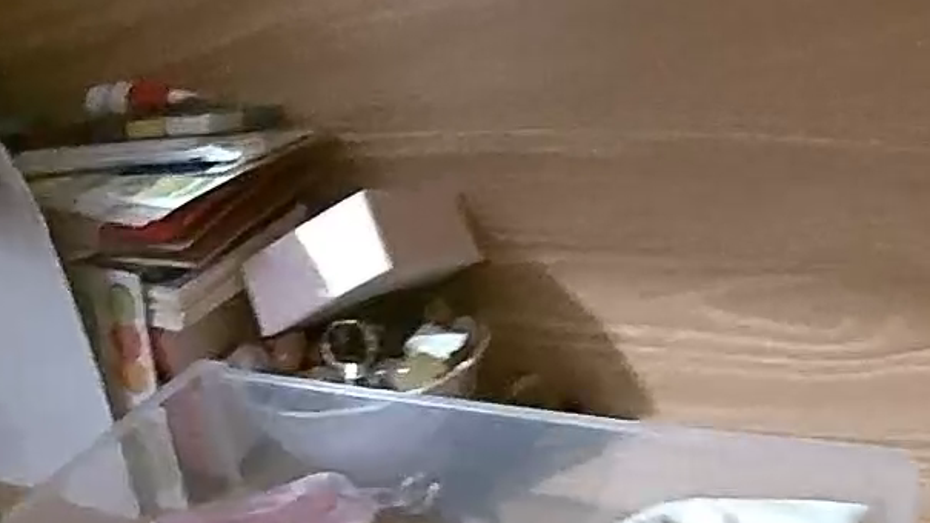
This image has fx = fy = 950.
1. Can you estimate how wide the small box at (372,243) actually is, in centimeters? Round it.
Approximately 4 centimeters.
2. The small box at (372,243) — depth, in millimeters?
Approximately 347 millimeters.
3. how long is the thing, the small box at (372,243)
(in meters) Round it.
Approximately 0.10 meters.
